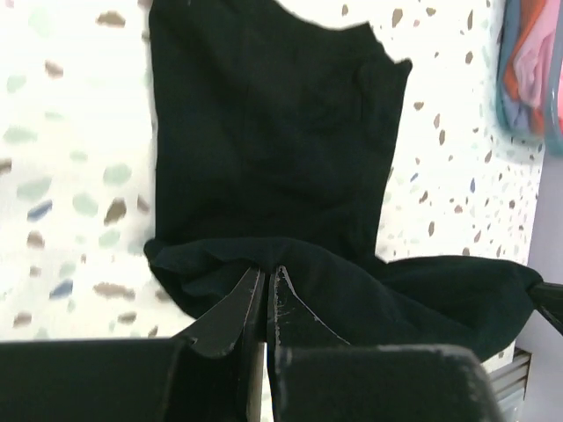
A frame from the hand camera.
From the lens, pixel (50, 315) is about 239 mm away.
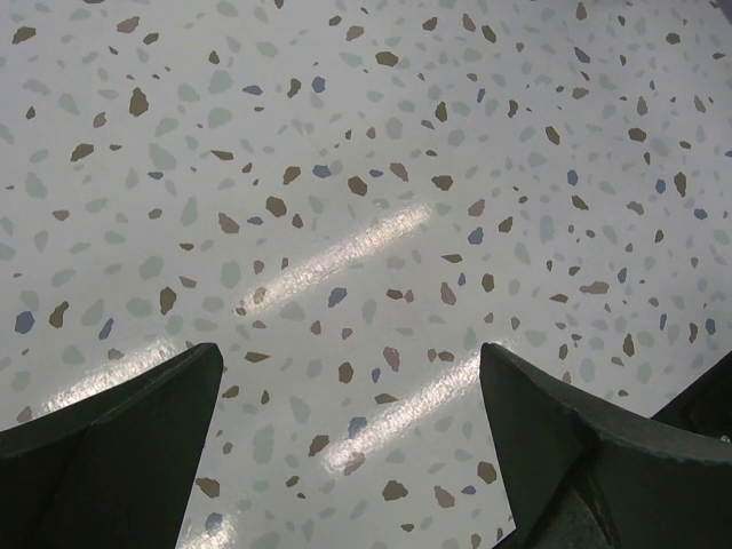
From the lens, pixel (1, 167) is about 328 mm away.
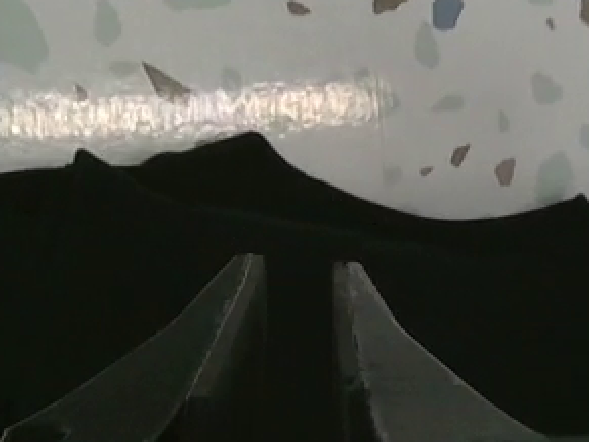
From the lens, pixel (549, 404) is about 287 mm away.
